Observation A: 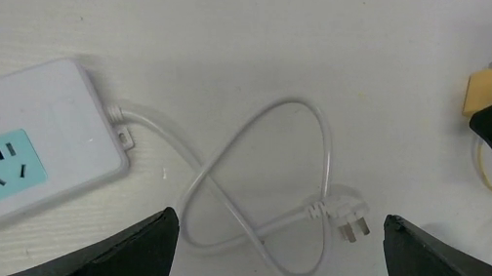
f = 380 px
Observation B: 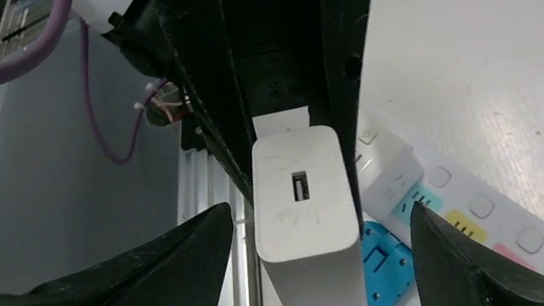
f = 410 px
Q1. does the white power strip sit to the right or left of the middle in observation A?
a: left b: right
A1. a: left

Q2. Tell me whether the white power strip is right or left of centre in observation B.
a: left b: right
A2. b: right

